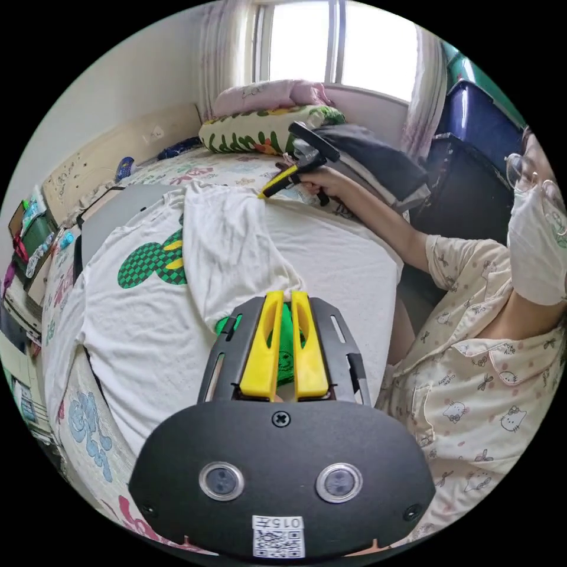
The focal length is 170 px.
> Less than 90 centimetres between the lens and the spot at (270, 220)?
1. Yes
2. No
1
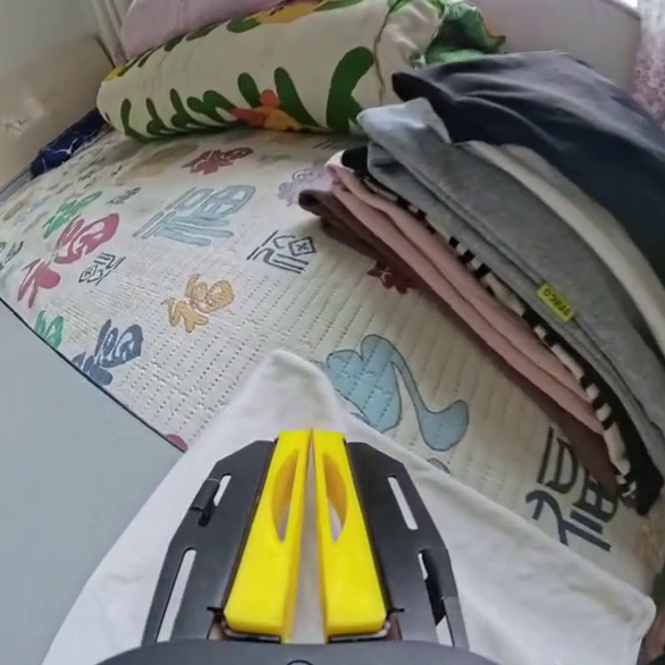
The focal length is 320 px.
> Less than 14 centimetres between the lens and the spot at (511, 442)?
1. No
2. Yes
1
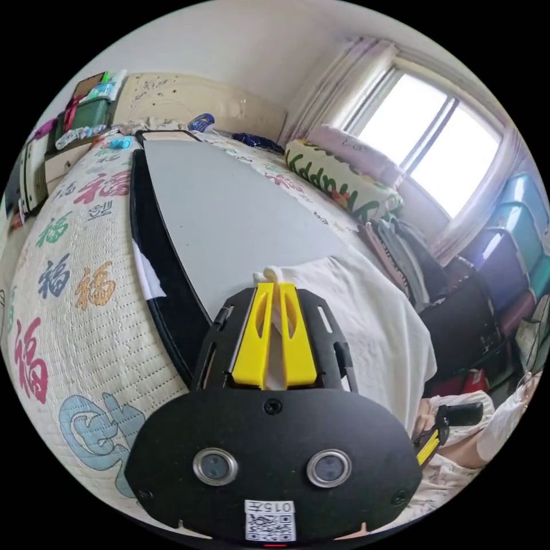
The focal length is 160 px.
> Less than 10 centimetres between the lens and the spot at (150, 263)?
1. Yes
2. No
2
